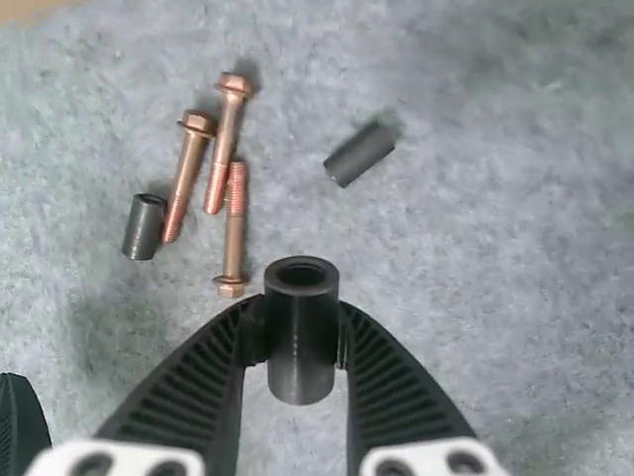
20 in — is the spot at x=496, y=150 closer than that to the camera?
Yes.

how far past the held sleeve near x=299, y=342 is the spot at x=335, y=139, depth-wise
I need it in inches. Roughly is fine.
5 in.

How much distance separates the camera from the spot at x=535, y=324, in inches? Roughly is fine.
10 in.

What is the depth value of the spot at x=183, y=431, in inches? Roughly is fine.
3 in.

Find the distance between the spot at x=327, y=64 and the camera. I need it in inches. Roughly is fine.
9 in.

